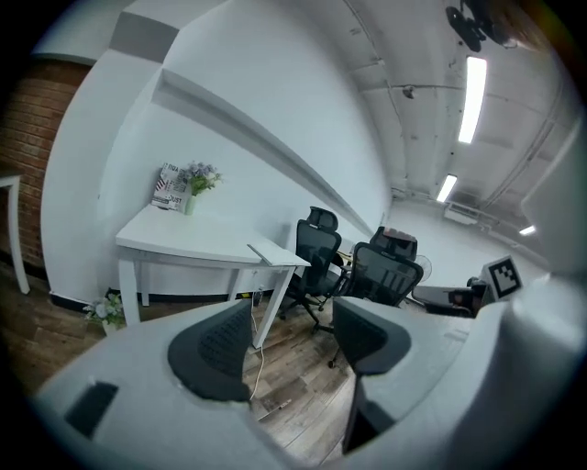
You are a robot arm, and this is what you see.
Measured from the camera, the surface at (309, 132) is 105.9 cm away.
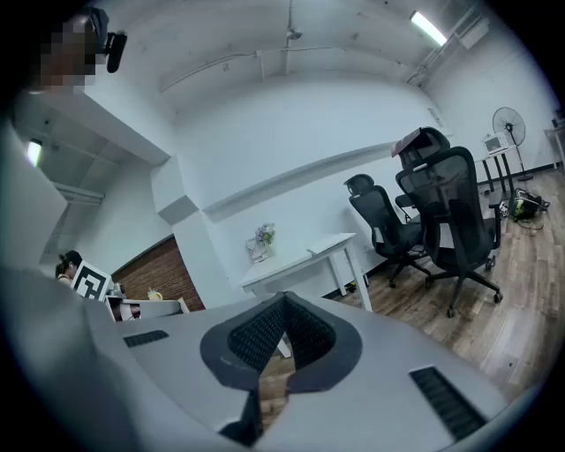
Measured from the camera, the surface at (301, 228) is 142.6 cm away.
